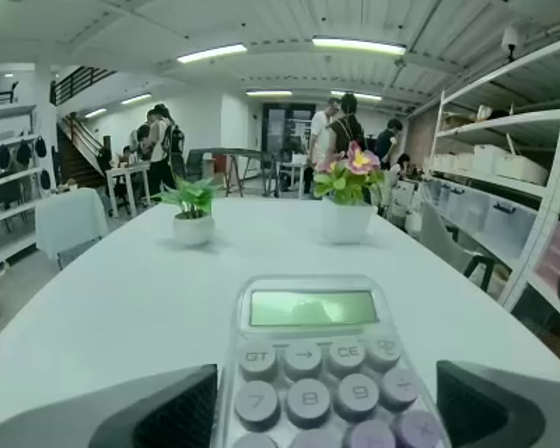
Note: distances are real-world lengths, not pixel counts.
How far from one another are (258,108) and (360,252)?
6950 mm

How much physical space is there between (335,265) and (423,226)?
100.3 centimetres

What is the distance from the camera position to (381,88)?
457.9cm

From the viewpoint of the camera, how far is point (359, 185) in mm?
294

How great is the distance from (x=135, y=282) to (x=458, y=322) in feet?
1.24

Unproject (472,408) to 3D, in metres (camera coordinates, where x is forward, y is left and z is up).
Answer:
(0.050, -0.089, -0.087)

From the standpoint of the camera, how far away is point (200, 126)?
5.22m

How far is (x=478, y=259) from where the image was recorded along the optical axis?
2.289 feet

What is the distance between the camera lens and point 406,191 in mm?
3229

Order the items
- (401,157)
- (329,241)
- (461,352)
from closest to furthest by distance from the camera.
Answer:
(461,352) < (329,241) < (401,157)

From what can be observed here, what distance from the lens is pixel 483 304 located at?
0.573 ft

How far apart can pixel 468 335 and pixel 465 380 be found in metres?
0.13

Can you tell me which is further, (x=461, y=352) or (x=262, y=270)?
(x=262, y=270)

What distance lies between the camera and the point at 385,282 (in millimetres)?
235

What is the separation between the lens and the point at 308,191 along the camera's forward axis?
4842 mm

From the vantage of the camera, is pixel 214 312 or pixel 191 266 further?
pixel 191 266

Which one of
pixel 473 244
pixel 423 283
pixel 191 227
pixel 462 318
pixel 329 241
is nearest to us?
pixel 462 318

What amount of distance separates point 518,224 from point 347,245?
124.2 cm

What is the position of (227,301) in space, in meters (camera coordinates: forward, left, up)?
(0.206, 0.055, -0.076)

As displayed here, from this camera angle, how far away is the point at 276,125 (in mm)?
5874

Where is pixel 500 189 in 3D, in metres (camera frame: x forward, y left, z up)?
(1.119, -1.679, 0.359)

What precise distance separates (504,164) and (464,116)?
1035 mm

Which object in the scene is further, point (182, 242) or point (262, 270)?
point (182, 242)
